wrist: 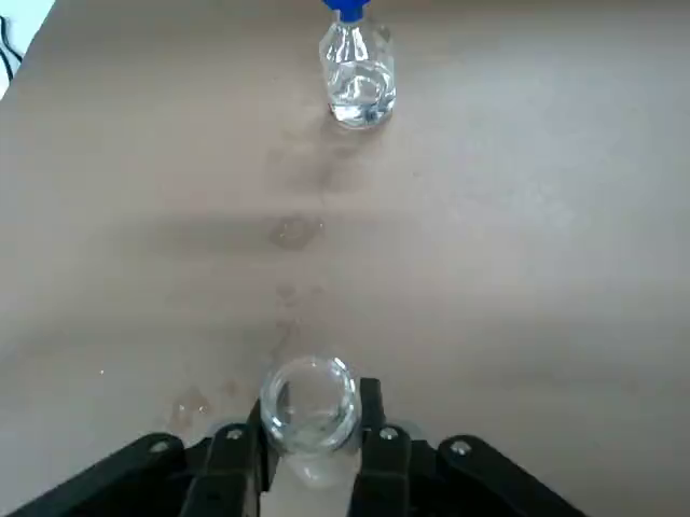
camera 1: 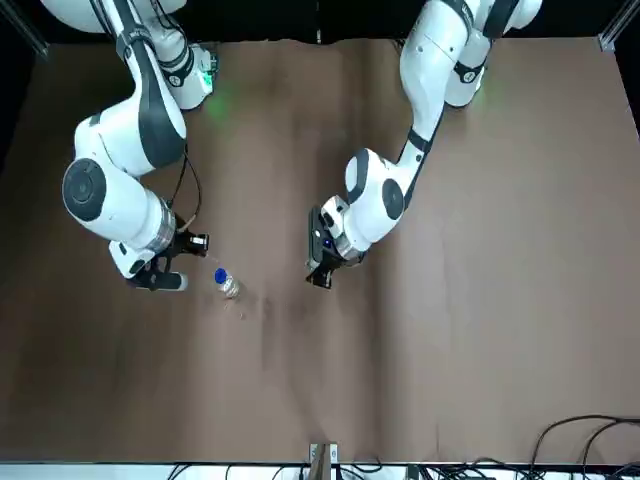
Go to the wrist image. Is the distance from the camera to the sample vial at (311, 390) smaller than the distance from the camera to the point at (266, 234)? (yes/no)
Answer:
Yes.
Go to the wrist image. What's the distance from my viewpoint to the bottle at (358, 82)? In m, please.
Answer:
Around 0.322 metres.
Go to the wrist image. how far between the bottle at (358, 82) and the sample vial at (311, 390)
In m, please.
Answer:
Straight line: 0.265 metres.
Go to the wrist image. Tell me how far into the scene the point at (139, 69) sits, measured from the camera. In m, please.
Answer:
It's 0.437 metres away.
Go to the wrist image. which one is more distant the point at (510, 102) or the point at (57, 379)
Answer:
The point at (510, 102), I'd say.
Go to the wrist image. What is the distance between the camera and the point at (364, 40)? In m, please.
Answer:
0.299 metres.
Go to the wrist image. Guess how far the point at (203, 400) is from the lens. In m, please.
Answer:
Approximately 0.273 metres.
